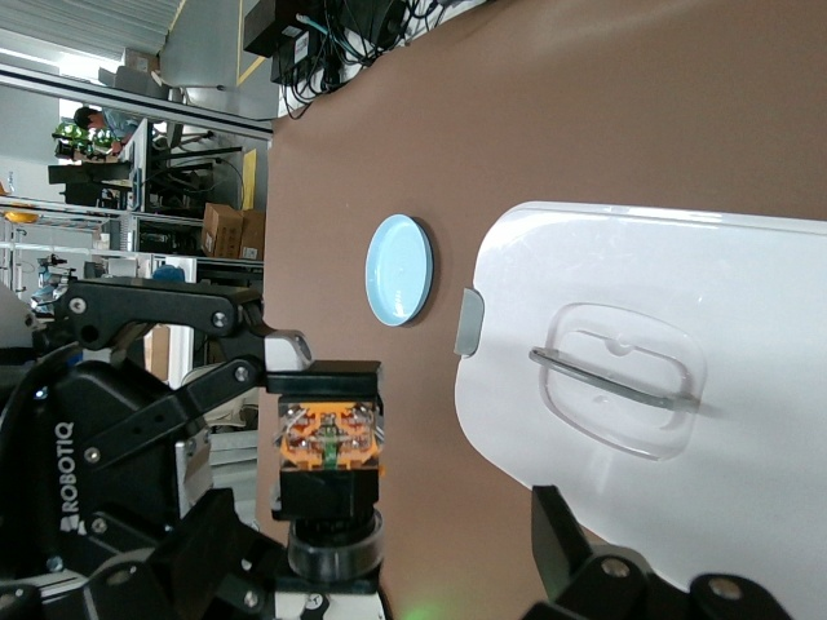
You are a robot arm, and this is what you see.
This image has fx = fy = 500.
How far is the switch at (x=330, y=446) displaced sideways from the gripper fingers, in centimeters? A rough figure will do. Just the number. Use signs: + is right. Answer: -2
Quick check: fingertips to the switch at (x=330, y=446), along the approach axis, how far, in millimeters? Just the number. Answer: 12
